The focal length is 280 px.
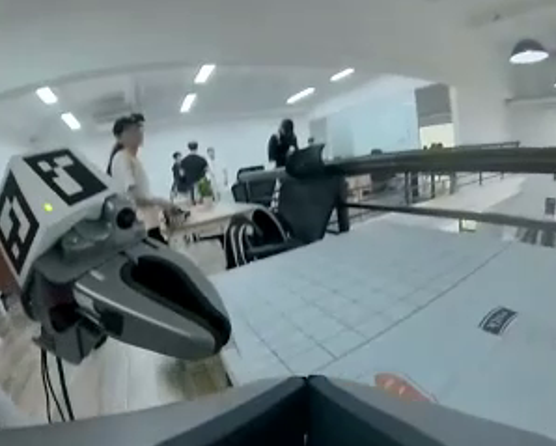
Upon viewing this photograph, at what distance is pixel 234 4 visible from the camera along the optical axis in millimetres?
2650

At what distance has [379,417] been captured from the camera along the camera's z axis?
68 millimetres

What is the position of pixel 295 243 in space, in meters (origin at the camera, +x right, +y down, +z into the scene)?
(0.083, 0.097, 1.338)

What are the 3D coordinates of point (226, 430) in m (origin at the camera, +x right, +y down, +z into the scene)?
(-0.015, 0.055, 0.064)

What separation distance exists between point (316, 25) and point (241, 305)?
356.8 cm

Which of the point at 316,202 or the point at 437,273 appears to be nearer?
the point at 437,273

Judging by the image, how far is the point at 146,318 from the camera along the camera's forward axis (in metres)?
0.17

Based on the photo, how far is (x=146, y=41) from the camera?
7.906 feet

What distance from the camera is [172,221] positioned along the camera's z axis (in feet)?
6.95

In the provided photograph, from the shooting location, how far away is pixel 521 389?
9.68 inches

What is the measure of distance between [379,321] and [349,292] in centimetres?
14.2

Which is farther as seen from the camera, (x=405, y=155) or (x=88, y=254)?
(x=405, y=155)

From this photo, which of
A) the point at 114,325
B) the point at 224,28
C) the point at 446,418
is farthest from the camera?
the point at 224,28

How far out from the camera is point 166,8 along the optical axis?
2394 mm

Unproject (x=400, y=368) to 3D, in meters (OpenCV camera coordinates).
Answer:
(0.175, 0.212, 0.354)

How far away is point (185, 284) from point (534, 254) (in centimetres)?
81.8

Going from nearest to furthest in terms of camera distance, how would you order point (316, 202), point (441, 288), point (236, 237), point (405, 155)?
point (441, 288), point (405, 155), point (236, 237), point (316, 202)

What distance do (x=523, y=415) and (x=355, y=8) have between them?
13.968 feet

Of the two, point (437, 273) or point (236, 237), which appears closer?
point (437, 273)

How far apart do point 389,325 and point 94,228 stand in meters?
0.47

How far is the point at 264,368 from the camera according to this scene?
0.42 metres

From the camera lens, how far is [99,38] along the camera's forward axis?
220.6 cm

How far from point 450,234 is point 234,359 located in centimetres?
78.3
